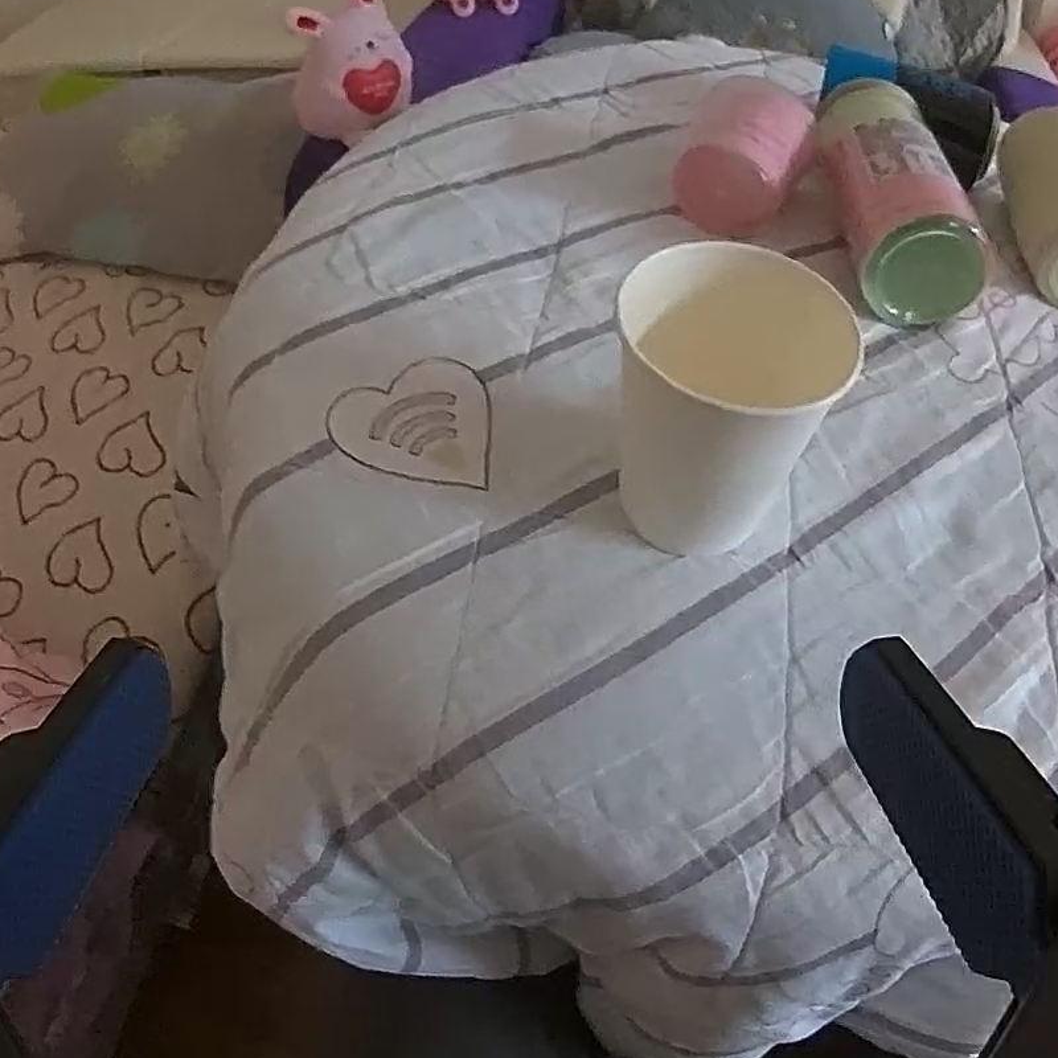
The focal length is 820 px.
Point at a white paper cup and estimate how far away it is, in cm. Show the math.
Pixel: (742, 349)
Opposite edges: (738, 245), (743, 542)
Apparent size = sqrt((743 - 738)^2 + (542 - 245)^2) = 297 px
Real size ≈ 9.7 cm
Distance from the camera = focal length * real size / apparent size = 820 * 9.7 / 297 = 26.8 cm
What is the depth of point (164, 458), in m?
0.845
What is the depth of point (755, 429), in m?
0.209
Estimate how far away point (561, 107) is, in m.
0.480
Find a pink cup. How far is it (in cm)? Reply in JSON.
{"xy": [750, 140], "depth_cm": 36.3}
